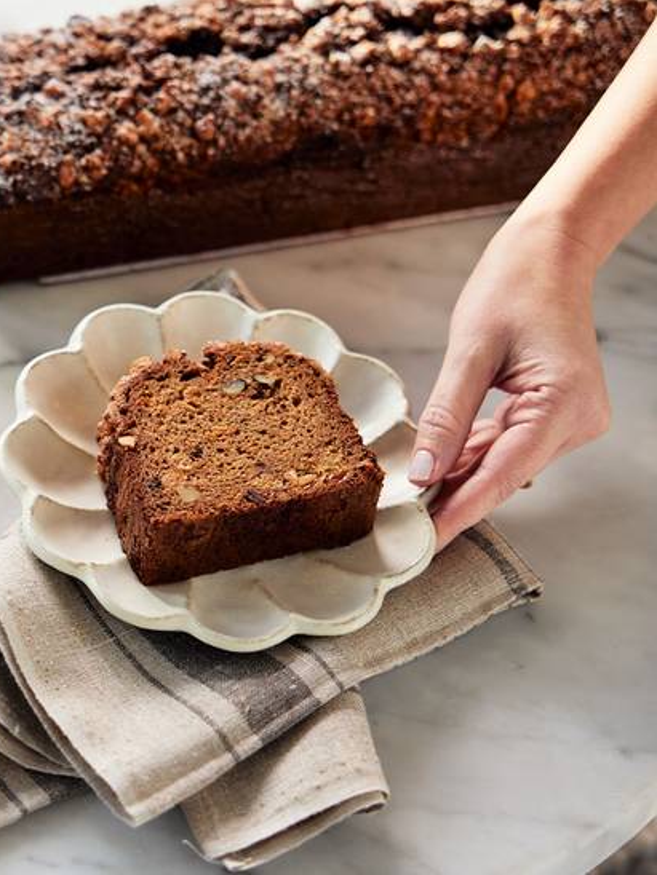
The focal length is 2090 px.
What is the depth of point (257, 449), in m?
0.743
